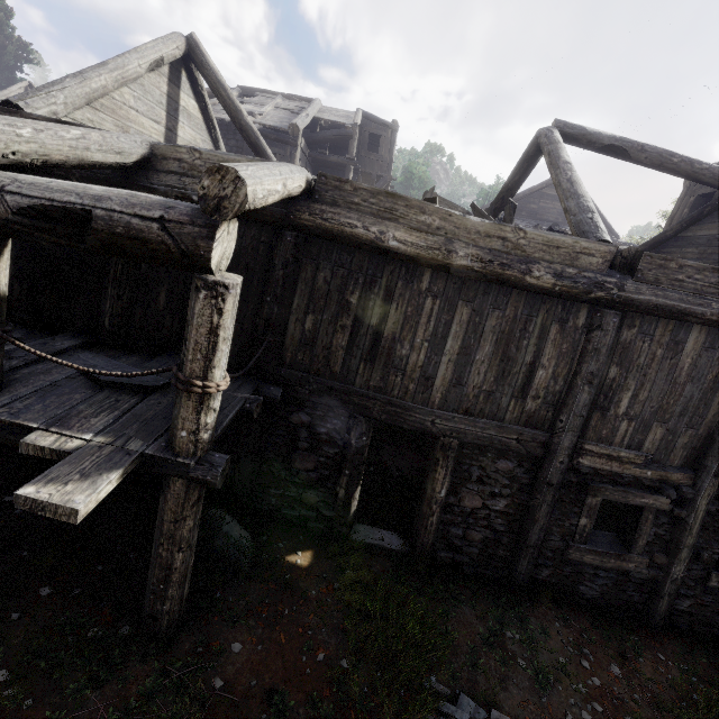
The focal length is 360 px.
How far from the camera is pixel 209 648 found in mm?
4176

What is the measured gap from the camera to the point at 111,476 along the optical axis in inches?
124

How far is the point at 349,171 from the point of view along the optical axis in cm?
1962

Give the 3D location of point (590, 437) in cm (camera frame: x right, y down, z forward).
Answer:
(362, 123, 564)

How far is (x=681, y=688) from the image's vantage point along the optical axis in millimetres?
5344

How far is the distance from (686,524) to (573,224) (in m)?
5.24

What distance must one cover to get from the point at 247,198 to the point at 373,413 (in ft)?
12.1

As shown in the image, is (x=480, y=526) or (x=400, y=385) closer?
(x=400, y=385)

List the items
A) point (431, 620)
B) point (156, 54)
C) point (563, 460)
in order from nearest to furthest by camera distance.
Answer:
point (431, 620)
point (563, 460)
point (156, 54)

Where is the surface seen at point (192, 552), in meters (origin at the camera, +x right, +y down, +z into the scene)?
(-1.90, 2.19, 4.09)

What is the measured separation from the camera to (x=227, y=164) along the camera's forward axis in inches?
114

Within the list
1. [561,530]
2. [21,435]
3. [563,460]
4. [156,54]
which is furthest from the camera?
[156,54]

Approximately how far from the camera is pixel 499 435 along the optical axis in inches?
223

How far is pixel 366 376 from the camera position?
5.61 metres

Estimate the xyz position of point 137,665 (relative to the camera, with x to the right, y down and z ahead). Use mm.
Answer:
(-2347, 3238, 3803)

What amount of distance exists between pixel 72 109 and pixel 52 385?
5211 mm

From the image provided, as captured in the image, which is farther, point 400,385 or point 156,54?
point 156,54

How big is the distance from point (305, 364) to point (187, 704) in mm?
4049

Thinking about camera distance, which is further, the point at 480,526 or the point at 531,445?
the point at 480,526

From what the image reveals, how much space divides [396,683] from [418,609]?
1300 millimetres

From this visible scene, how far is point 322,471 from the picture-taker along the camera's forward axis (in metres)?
6.02

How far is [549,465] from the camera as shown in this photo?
18.5 feet

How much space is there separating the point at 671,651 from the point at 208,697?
23.6 ft
